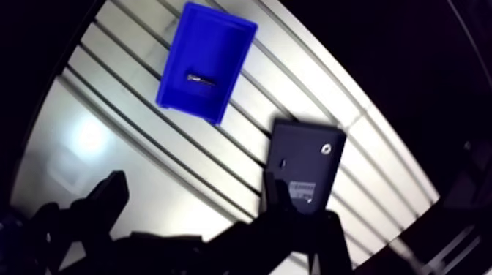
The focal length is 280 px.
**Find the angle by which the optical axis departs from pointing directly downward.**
About 21 degrees

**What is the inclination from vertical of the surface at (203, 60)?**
About 88 degrees

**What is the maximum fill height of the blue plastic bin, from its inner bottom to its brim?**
About 2.9 in

